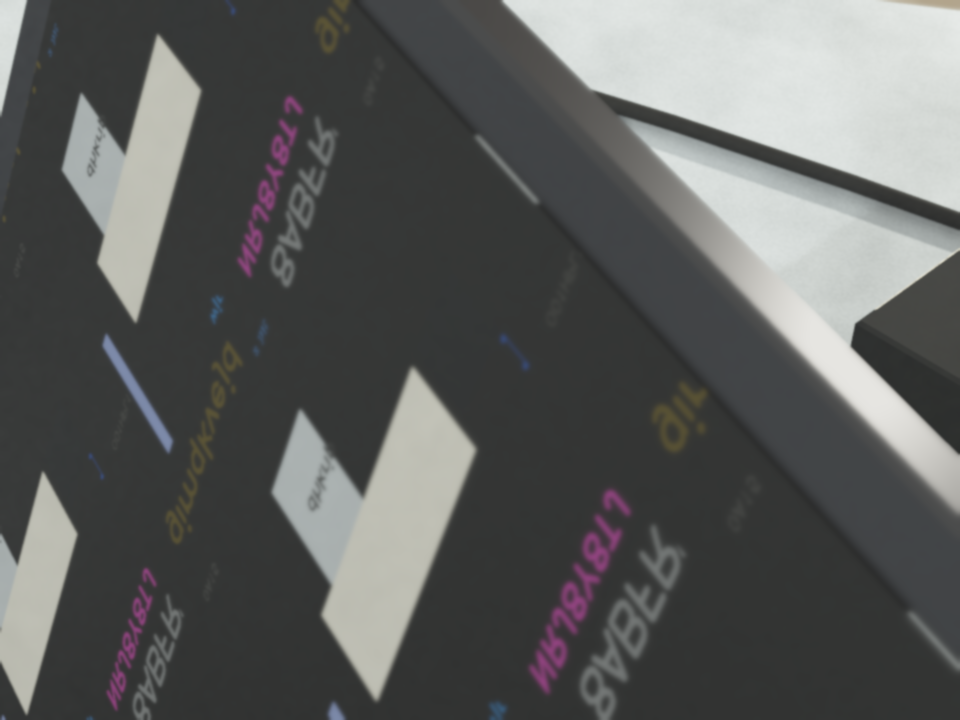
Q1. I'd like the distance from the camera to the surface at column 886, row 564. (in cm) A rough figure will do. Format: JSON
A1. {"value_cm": 17}

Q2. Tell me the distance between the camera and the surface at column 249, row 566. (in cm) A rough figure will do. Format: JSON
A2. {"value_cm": 26}

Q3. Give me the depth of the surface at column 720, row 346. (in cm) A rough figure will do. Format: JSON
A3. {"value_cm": 19}

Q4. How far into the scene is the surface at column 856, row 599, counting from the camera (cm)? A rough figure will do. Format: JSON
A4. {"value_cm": 17}

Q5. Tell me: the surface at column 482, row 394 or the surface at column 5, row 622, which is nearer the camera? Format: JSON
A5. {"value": "surface at column 482, row 394"}

